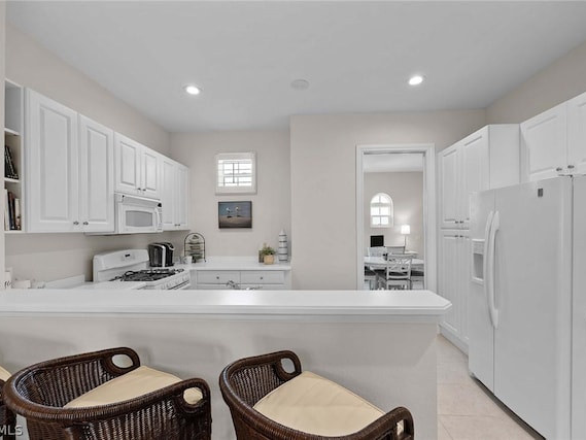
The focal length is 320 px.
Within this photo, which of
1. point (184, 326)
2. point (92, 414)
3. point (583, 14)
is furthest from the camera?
point (583, 14)

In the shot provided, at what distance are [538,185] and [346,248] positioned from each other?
2.12 metres

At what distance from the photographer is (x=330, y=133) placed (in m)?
3.84

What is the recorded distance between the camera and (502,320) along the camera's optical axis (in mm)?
2240

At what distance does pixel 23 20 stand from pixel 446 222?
3.99m

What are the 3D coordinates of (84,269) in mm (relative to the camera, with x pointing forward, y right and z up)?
(2691, -1805, -428)

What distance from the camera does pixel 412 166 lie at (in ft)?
24.9

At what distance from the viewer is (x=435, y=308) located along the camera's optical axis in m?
1.21

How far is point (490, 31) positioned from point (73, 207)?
10.1 feet

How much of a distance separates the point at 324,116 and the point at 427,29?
1726mm

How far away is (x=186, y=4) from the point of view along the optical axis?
6.14 feet

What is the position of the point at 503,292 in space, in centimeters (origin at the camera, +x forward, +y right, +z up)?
(222, 141, -49)

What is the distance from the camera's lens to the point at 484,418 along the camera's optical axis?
218 centimetres

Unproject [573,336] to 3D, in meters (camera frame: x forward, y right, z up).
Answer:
(1.79, 1.51, -0.63)

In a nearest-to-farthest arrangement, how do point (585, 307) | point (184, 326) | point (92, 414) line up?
point (92, 414)
point (184, 326)
point (585, 307)

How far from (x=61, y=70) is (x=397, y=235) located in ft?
24.9

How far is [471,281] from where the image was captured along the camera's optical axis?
8.82ft

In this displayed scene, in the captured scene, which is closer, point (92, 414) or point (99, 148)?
point (92, 414)

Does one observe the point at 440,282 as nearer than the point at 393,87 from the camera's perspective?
No

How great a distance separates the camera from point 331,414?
37.7 inches

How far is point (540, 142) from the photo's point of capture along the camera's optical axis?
2.52 m

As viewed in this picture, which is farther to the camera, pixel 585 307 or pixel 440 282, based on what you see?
pixel 440 282

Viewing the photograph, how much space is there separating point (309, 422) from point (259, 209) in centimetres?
365
